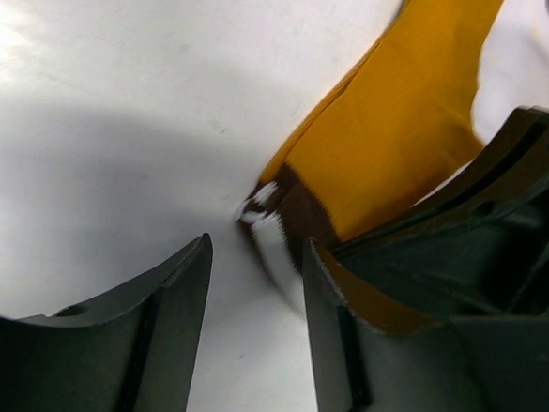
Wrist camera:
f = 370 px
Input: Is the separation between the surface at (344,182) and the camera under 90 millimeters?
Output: nope
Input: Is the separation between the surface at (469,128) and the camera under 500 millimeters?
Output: yep
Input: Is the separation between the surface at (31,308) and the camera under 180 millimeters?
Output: yep
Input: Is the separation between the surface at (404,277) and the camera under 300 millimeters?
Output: yep
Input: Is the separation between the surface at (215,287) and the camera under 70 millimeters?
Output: nope
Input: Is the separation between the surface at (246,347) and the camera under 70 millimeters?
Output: nope
